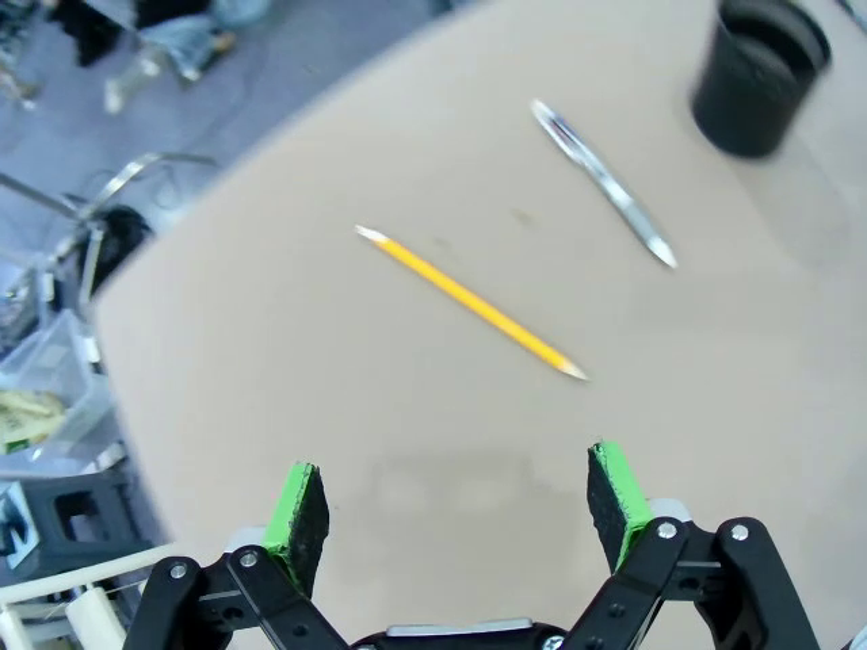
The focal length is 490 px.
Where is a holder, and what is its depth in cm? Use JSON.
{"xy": [759, 75], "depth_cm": 20.9}
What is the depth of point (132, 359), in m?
0.383
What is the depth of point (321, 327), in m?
0.342
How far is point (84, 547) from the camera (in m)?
1.110
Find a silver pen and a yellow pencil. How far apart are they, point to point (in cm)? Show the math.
Silver pen: at (604, 183), depth ~ 30.4 cm
Yellow pencil: at (472, 302), depth ~ 31.5 cm
Gap in the image plane ~ 12.0 cm
Depth gap = 31.5 - 30.4 = 1.1 cm
Distance = sqrt(gap in the image plane**2 + depth gap**2) = sqrt(12.0**2 + 1.1**2) = 12.1 cm
